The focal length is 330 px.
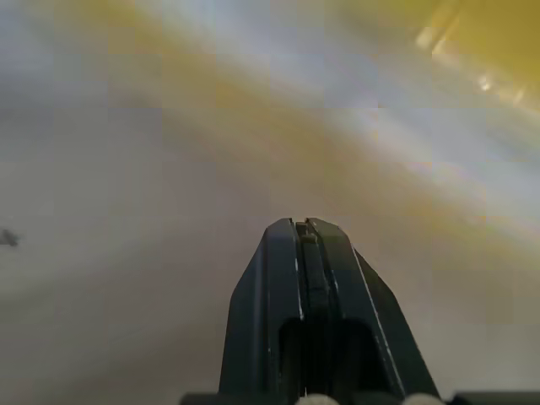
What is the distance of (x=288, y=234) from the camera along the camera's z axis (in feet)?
0.248

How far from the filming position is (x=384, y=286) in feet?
0.214

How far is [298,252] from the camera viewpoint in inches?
2.76

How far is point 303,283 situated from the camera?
6.5 centimetres

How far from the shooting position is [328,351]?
2.41 inches
